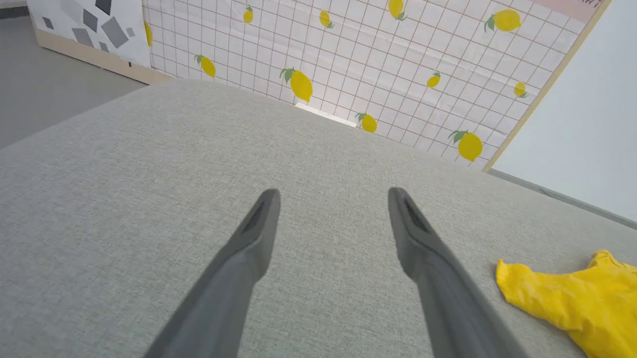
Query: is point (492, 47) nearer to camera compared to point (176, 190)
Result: no
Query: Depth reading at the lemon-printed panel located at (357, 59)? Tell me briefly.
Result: Roughly 32.2 in from the viewpoint.
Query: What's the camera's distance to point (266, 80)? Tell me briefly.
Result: 36.5 in from the camera.
